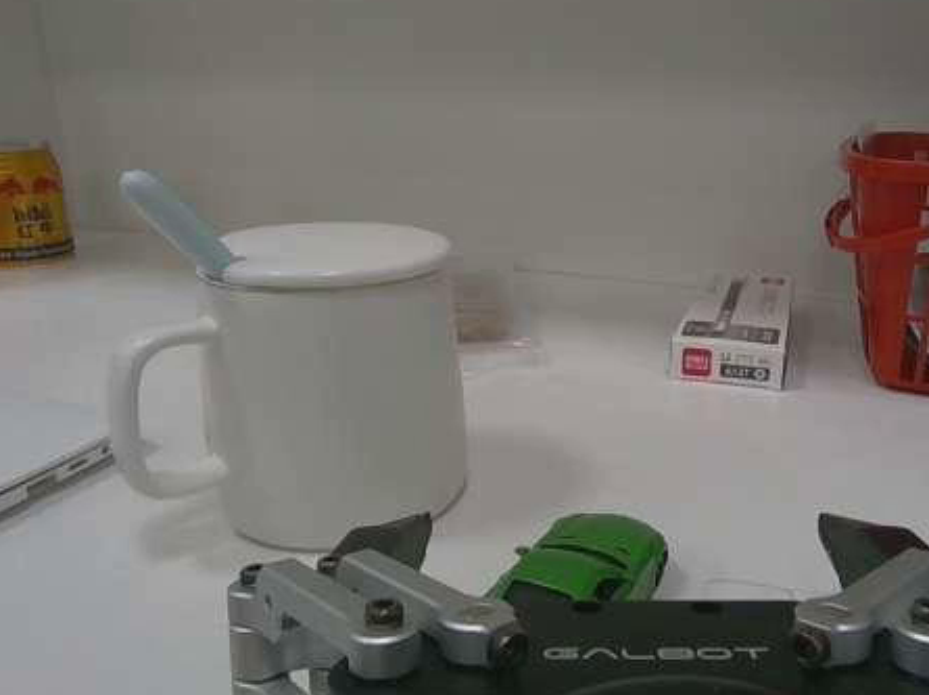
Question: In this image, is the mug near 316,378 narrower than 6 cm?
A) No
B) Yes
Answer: A) No

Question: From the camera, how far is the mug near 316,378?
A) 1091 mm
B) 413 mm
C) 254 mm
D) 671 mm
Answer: C) 254 mm

